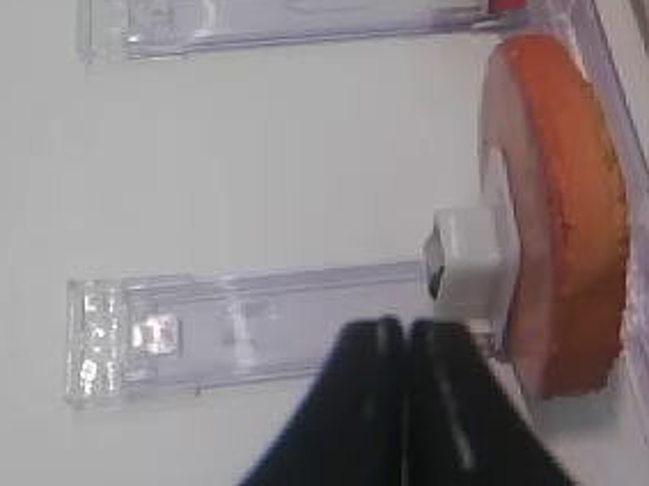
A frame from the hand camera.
point 530,237 depth value	0.272 m
deeper object, point 67,434 vs point 615,271	point 67,434
point 232,19 camera range	0.379 m
viewer distance to point 161,177	0.353 m
point 638,228 z-depth	0.342 m
depth to point 118,42	0.374 m
